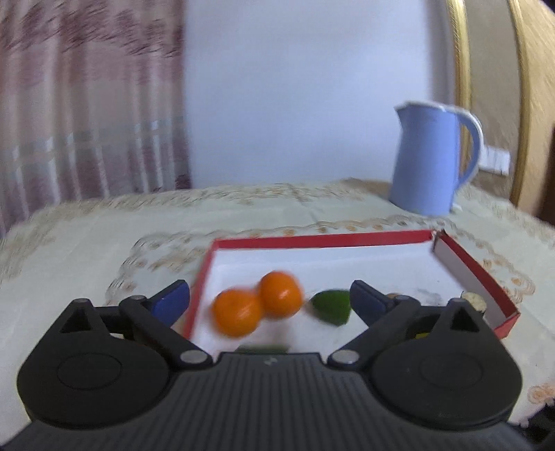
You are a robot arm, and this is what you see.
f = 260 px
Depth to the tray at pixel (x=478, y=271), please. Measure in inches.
9.2 in or so.
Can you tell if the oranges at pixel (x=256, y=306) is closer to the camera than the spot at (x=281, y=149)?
Yes
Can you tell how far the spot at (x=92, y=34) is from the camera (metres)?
I'd say 0.560 m.
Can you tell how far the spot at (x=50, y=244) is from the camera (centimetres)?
Somewhere near 34.1 cm.
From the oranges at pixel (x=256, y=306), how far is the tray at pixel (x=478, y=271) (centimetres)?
About 26.5 cm, straight-line.
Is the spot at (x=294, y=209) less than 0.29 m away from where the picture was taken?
No
